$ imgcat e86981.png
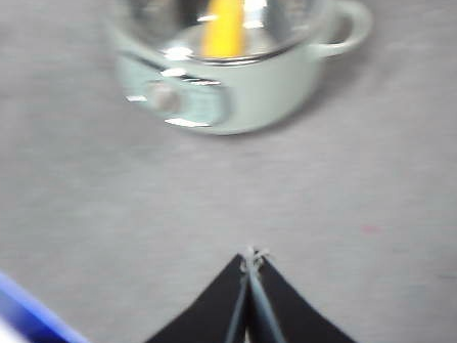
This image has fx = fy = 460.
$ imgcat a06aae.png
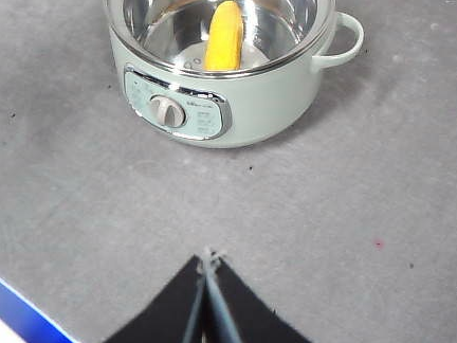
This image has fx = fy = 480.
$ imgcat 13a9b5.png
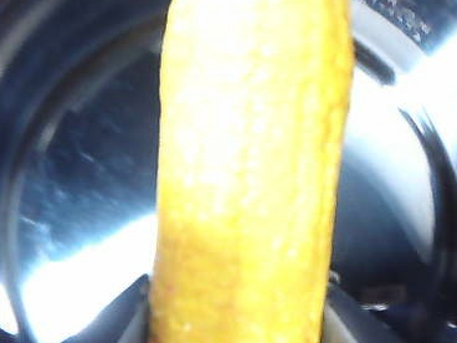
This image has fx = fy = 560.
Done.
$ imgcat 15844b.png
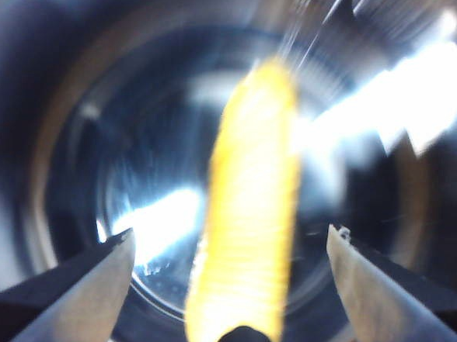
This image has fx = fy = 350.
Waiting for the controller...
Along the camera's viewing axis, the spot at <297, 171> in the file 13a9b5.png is 9.4 cm out.
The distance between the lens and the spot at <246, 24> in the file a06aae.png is 58.7 cm.
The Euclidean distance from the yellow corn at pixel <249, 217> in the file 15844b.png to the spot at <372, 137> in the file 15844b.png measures 7.5 cm.
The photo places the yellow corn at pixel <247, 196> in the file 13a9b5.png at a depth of 9.3 cm.
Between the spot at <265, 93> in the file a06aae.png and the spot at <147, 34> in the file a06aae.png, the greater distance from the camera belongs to the spot at <147, 34> in the file a06aae.png.
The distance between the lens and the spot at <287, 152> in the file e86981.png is 53.2 cm.
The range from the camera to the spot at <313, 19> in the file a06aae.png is 49.7 cm.
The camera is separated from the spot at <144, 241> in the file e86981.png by 48.2 cm.
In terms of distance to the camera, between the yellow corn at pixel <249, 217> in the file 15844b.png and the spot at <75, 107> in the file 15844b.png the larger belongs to the spot at <75, 107> in the file 15844b.png.
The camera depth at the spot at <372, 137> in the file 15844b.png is 16.8 cm.
